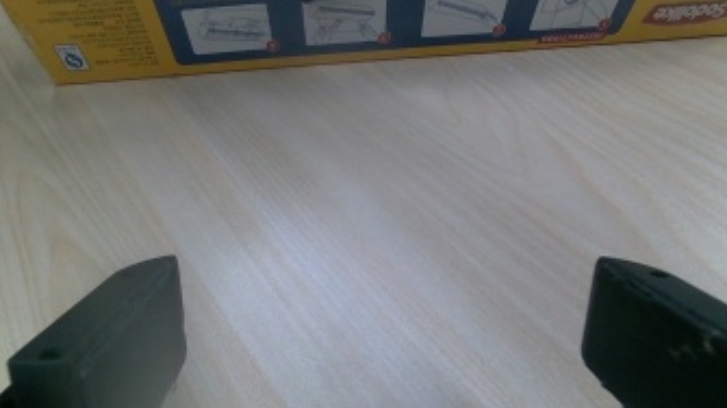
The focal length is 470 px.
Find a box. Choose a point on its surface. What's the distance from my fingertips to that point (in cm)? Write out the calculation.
Where the fingertips would meet: at (377, 274), depth ≈ 11.2 cm
Box: at (370, 31), depth ≈ 21.3 cm
Ahead = object depth - fingertip depth = 21.3 - 11.2 = 10.1 cm
Right of the fingertips ≈ 0.5 cm
Down from the fingertips ≈ -10.4 cm
Straight-line distance = sqrt(ahead^2 + right^2 + down^2) = sqrt(10.1^2 + 0.5^2 + (-10.4)^2) = 14.5 cm
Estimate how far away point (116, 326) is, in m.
0.070
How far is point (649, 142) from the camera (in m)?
0.193
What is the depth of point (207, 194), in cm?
18.6
